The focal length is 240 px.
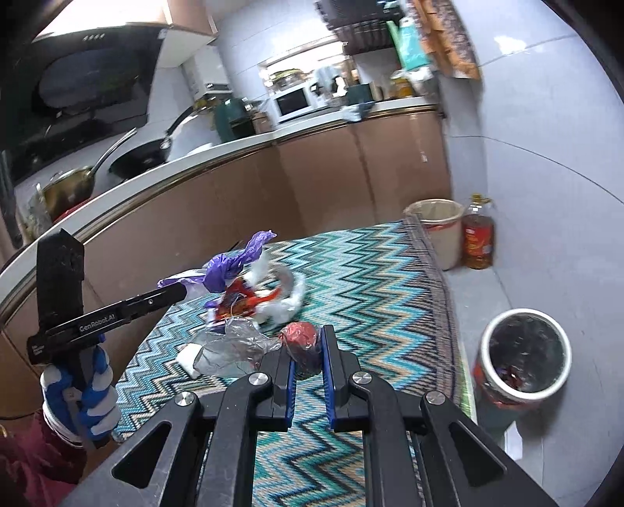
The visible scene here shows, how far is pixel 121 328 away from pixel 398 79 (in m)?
1.83

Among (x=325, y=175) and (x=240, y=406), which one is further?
(x=325, y=175)

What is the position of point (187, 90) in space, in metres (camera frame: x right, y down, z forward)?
(-0.874, -1.306, 1.199)

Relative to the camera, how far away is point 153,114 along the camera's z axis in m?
1.00

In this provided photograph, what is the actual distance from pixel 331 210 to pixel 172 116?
1238 millimetres

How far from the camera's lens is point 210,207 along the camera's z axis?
781 millimetres

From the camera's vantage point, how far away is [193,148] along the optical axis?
1338 millimetres

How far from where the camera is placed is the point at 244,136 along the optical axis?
1.27 m

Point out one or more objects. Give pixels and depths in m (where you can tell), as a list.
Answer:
- white-rimmed bin (525,355)
- lined basket (437,226): 0.886 m
- oil bottle (478,238): 0.868 m
- zigzag cloth (371,273): 0.405 m

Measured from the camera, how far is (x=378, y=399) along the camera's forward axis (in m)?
0.07

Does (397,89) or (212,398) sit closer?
(212,398)

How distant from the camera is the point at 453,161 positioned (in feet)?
3.00

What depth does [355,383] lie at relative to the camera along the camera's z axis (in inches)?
3.01

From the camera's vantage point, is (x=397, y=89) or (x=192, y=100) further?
(x=192, y=100)

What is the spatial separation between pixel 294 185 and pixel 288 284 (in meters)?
1.09

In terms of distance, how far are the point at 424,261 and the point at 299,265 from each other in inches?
9.85

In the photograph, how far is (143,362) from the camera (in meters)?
0.38

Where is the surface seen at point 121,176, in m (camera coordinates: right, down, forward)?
(-0.819, -0.416, 0.757)
